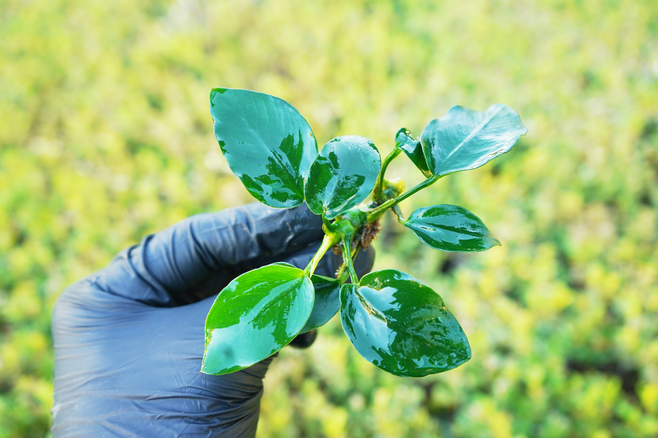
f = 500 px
The glossy leaf near (x=402, y=324) is roughly 2.4 cm across.
The real width of the plant cutting is roughly 9.4 cm.
At full length, the glossy leaf near (x=402, y=324) measures close to 3.7 cm.
